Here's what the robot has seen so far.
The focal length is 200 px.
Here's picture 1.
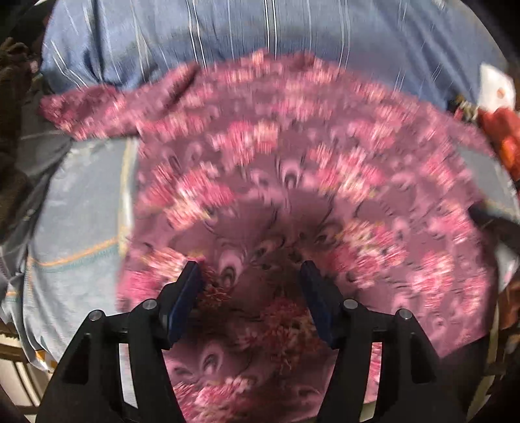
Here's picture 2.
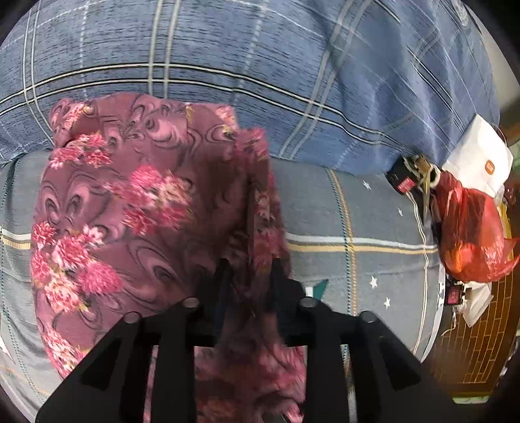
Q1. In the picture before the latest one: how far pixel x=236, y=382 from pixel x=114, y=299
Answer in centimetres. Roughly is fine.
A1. 12 centimetres

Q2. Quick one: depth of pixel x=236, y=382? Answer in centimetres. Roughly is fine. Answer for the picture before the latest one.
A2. 9 centimetres

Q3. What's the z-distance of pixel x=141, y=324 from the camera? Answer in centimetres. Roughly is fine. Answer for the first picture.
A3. 6 centimetres

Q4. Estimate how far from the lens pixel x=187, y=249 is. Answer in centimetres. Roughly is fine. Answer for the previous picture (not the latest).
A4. 13 centimetres

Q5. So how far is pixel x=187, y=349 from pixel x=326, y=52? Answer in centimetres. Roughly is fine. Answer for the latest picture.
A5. 23 centimetres

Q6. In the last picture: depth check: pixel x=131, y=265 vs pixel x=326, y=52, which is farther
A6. pixel x=326, y=52

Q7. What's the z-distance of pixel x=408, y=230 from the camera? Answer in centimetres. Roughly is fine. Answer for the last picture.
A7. 29 centimetres

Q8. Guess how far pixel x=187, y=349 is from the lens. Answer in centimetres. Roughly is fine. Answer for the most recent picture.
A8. 5 centimetres

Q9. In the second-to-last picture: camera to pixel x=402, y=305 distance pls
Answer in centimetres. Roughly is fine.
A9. 10 centimetres

